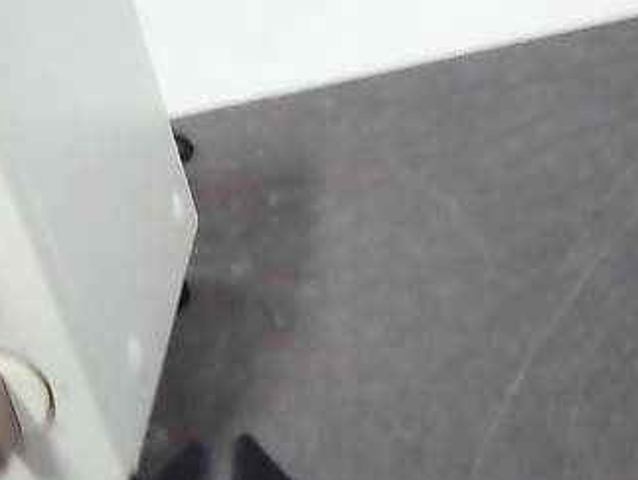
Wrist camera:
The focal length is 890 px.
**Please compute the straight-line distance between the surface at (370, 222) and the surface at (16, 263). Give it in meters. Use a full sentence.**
The vector from the surface at (370, 222) to the surface at (16, 263) has a length of 0.277 m.

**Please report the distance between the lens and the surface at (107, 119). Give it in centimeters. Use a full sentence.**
Measured from the camera, the surface at (107, 119) is 35.2 cm away.

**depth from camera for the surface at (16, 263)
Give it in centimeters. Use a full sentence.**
Measured from the camera, the surface at (16, 263) is 26.3 cm away.

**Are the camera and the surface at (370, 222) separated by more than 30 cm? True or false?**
True

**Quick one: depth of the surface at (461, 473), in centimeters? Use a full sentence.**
In this image, the depth of the surface at (461, 473) is roughly 33.0 cm.

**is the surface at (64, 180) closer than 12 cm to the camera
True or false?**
False

